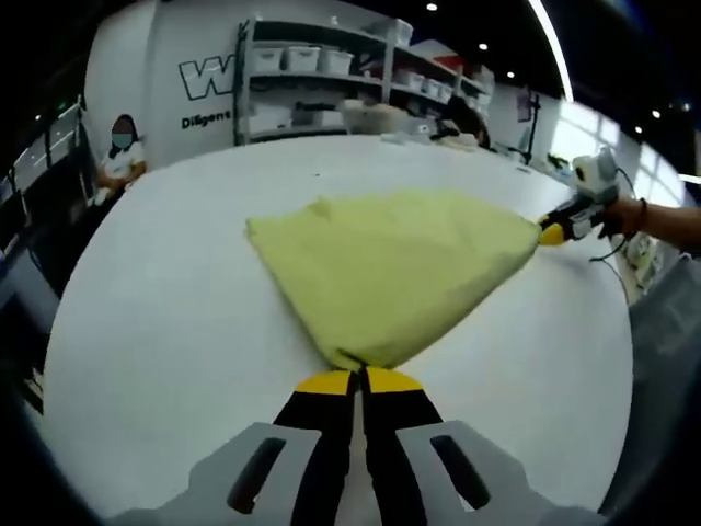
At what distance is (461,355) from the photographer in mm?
137

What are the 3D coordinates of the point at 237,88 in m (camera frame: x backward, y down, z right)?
(-1.609, -1.736, -1.181)

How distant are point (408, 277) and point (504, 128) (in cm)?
568.3

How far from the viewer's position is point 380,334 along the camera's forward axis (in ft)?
0.441

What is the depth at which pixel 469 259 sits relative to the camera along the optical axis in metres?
0.207

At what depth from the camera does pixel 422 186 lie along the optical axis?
415mm

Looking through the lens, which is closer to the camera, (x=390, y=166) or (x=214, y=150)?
(x=390, y=166)

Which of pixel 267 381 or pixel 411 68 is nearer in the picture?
pixel 267 381

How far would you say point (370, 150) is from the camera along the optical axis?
690 millimetres

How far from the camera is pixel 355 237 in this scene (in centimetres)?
22.2

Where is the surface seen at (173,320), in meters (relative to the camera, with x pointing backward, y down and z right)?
(-0.138, 0.046, -0.143)

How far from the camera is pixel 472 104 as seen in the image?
10.181 feet

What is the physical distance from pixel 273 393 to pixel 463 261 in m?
0.191

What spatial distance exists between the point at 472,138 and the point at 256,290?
57.70 inches

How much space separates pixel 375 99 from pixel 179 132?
8.191 feet

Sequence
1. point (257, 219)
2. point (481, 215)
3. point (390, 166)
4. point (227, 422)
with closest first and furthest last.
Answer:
point (227, 422), point (257, 219), point (481, 215), point (390, 166)

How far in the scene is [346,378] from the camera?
9.7 centimetres
